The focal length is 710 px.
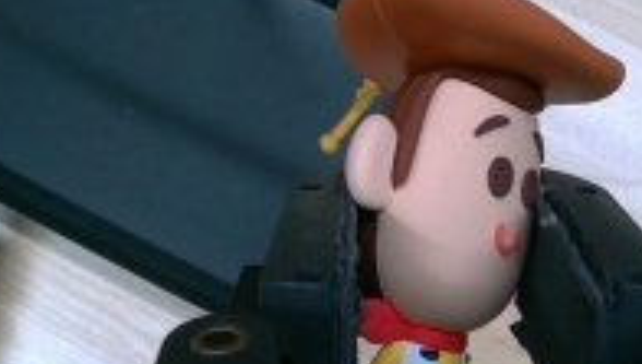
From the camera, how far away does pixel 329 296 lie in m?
0.079

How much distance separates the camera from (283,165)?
0.323 metres

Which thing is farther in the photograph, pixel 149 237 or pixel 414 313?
pixel 149 237

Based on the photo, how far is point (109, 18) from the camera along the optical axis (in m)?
0.336

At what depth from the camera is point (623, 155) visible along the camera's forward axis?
31.4 centimetres

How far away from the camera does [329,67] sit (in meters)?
0.326

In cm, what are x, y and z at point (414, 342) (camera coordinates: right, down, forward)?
(1.3, 2.3, 9.8)

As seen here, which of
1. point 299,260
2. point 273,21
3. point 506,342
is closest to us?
point 299,260

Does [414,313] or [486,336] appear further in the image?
[486,336]

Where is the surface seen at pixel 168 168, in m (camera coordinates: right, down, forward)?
(-0.068, -0.006, 0.327)

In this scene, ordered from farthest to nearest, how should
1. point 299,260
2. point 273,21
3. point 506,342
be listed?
point 273,21 → point 506,342 → point 299,260

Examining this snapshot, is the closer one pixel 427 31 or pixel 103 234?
pixel 427 31

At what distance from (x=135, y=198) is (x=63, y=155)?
38 millimetres

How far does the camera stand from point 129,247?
12.80 inches

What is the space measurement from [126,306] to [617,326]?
280mm

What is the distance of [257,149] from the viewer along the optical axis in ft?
1.066

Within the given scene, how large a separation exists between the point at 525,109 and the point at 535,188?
12 millimetres

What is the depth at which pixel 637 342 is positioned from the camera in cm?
7.5

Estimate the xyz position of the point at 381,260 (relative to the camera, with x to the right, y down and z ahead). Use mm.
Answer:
(9, 11, 100)

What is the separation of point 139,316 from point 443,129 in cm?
25.6

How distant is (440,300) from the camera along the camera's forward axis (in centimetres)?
9.5

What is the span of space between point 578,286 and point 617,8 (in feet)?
0.916

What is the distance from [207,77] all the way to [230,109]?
0.018 m
